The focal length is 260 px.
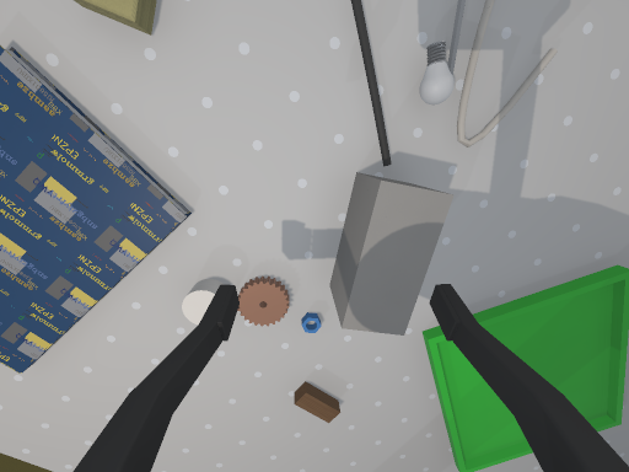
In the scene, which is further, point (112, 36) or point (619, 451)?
point (619, 451)

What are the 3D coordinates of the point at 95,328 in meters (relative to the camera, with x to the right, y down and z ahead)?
(-0.194, 0.082, 0.230)

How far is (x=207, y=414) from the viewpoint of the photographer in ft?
0.889

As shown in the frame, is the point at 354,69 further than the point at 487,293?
No

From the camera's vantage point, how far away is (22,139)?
0.170 metres

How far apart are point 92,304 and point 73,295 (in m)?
0.015

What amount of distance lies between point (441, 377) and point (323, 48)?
313 mm

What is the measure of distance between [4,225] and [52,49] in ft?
0.413

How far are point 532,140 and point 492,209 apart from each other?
6.0cm

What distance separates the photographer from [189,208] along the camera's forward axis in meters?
0.204

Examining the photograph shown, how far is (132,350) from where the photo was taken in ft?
0.786

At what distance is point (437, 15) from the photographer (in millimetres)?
177

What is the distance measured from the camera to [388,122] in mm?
196

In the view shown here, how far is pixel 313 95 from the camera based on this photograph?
18.6 centimetres

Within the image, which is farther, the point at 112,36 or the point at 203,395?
the point at 203,395

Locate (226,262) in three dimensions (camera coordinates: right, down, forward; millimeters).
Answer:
(-75, 22, 220)

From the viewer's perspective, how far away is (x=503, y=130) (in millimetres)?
205
